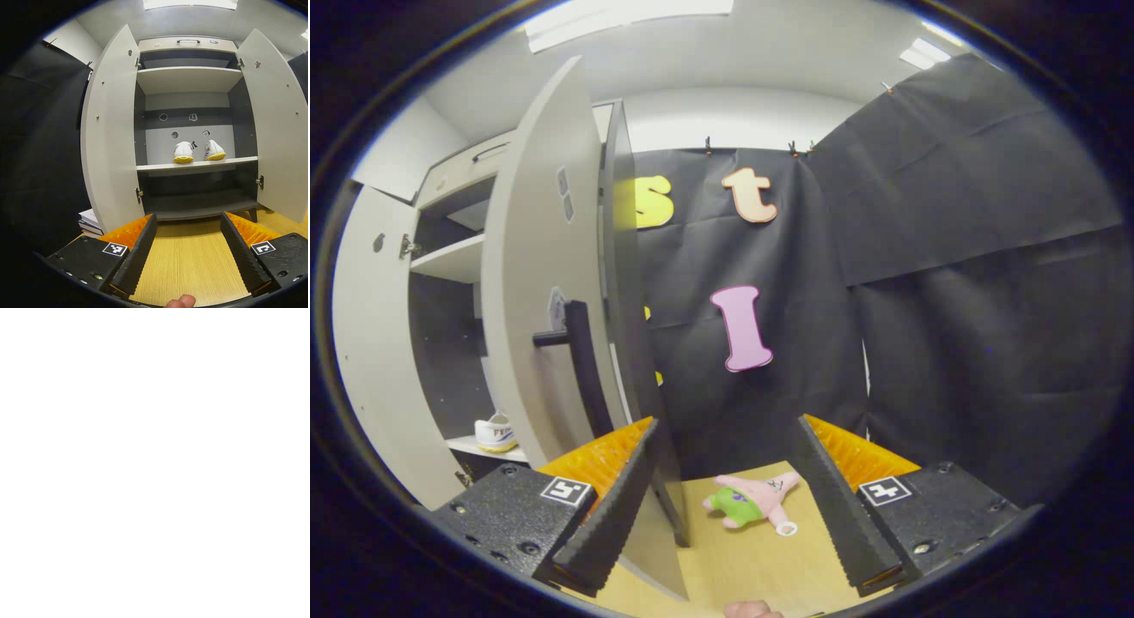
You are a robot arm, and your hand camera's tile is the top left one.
Query: Depth reading at the grey shoe cabinet seen at (192, 83)? Use inches. Spell it out.
Result: Twenty-two inches
Query: Distance, the grey shoe cabinet seen at (192, 83) to pixel (198, 127)? Use inches. Spell it out.
Result: Ten inches
Query: Tell me the distance between pixel (154, 207) and pixel (200, 213). Use inches. Spell it out.
Result: Seven inches
Query: Pixel (83, 148) — depth? Use inches. Spell it out.
Result: Nine inches
Query: Pixel (154, 207) or pixel (91, 163), which one's closer?
Result: Pixel (91, 163)
Query: How far is it from pixel (201, 221) over to pixel (91, 163)? Use inches. Spell it out.
Result: Twenty-one inches
Query: What depth would a depth sensor at the camera report for pixel (198, 127)? Use inches. Spell it out.
Result: Twenty-six inches
